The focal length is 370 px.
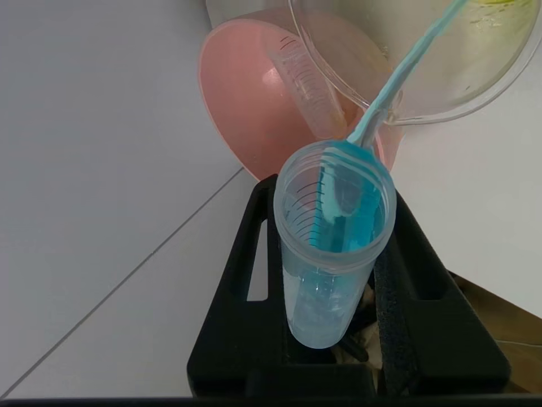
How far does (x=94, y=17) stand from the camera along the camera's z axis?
248mm

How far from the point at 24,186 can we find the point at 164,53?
144mm

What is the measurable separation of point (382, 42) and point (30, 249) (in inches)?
11.62

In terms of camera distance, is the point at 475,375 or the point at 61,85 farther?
the point at 61,85

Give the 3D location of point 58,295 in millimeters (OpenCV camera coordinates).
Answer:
(-181, 79, 322)

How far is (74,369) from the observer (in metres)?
0.370

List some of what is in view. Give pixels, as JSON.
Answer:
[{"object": "thin blue stream", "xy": [399, 76]}, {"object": "clear graduated tube", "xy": [306, 85]}, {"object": "beaker", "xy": [460, 68]}]

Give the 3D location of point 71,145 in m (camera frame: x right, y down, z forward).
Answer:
(-0.145, -0.042, 0.274)

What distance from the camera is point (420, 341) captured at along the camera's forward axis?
67 mm

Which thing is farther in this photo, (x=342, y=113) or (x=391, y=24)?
(x=342, y=113)

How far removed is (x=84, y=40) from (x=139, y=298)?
263 mm

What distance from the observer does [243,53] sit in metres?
0.256

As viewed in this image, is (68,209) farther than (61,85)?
Yes

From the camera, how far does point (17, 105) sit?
236 millimetres

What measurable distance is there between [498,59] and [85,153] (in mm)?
287

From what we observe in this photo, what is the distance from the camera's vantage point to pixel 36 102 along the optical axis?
243 mm

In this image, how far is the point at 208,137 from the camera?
1.269 ft

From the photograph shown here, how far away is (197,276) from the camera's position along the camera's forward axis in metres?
0.482
